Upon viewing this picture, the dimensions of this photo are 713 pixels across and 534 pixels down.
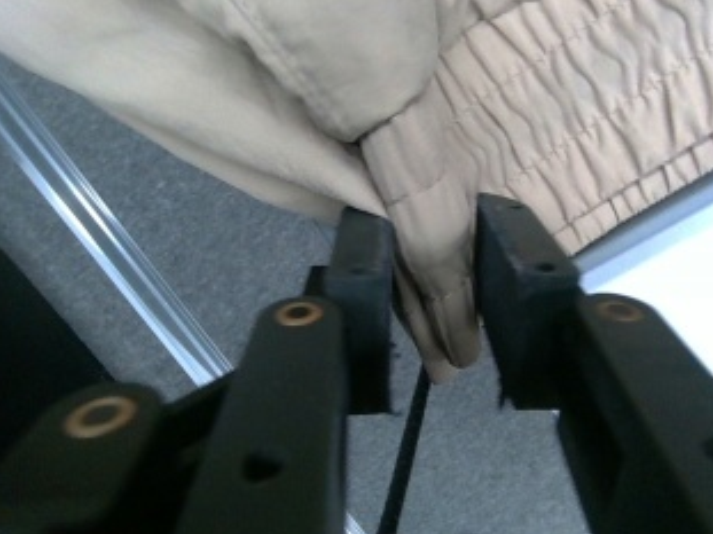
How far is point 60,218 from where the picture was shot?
0.926 meters

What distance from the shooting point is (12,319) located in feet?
2.982

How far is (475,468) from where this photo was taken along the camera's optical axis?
0.974 meters

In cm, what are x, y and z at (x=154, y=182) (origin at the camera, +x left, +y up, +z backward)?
(33.9, 14.4, -88.1)

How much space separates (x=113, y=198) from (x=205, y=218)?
16.3 centimetres

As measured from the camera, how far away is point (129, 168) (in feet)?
2.891

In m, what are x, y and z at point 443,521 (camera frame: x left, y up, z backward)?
(-0.184, -0.535, -1.025)

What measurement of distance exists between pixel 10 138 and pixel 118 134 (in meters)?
0.187

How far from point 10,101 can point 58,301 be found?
1.148ft

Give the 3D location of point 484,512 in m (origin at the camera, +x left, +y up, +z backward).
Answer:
(-0.267, -0.509, -1.003)

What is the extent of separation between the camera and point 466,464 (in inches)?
38.34

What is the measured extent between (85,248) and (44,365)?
21.3 cm

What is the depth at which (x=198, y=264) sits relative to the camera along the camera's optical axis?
0.909 meters

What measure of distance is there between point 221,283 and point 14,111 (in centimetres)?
43.4

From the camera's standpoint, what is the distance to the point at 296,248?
871mm

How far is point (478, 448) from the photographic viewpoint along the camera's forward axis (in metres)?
0.958

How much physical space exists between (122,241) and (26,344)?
0.775ft

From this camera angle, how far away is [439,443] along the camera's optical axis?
96.7 cm
